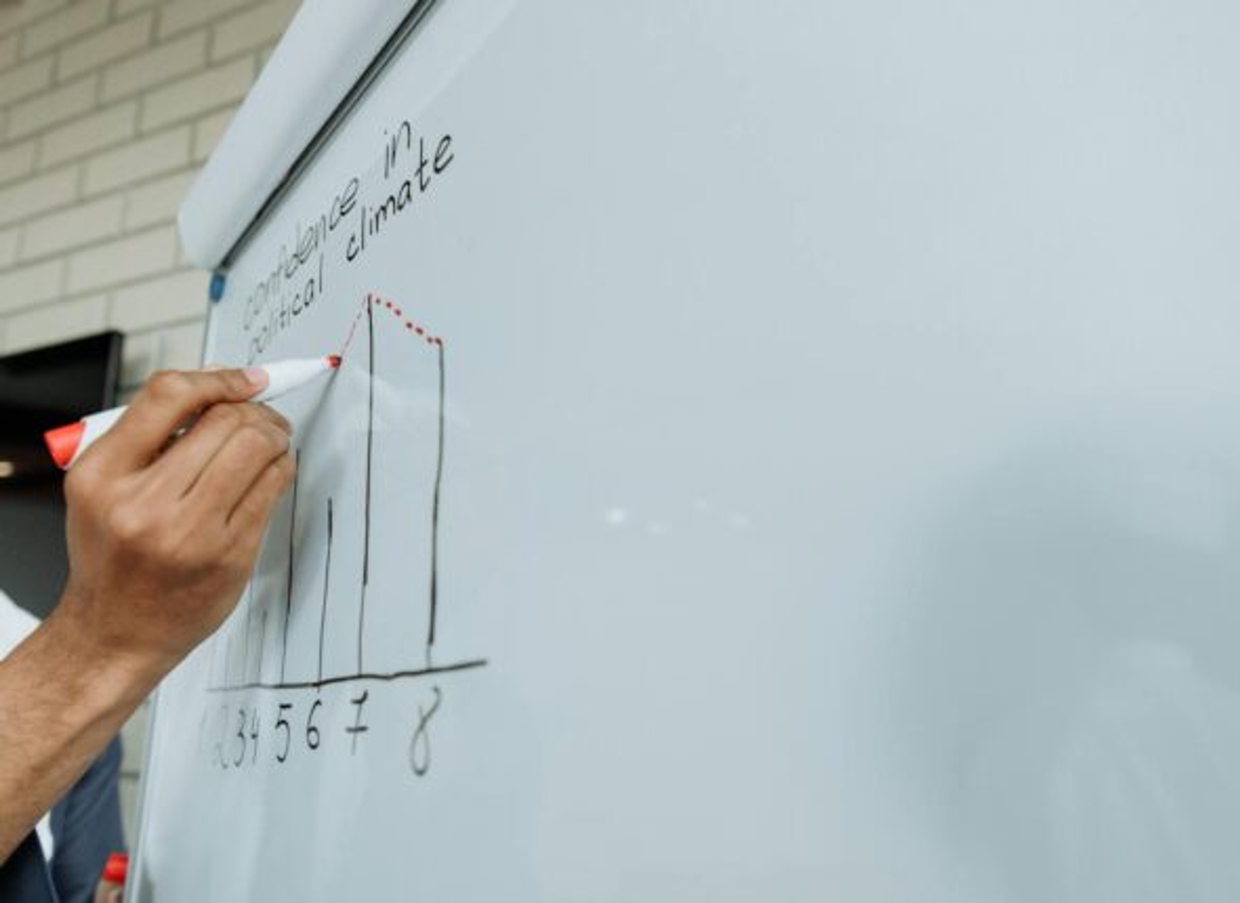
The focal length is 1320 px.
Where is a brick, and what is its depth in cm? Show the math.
Position in the image: (198, 93)
Edges: (143, 116), (253, 70)
Size in pixels = sqrt((253 - 143)^2 + (116 - 70)^2) = 119 px
True size: about 13.8 cm
Distance from the camera = focal length * true size / size in pixels = 1320 * 13.8 / 119 = 153.1 cm
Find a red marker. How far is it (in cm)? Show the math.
Position in the image: (104, 421)
Edges: (49, 446), (339, 360)
Size in pixels = sqrt((339 - 49)^2 + (446 - 360)^2) = 302 px
True size: about 14.5 cm
Distance from the camera = focal length * true size / size in pixels = 1320 * 14.5 / 302 = 63.4 cm
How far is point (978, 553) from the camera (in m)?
0.359
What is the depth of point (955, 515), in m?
0.364
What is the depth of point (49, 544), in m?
1.433
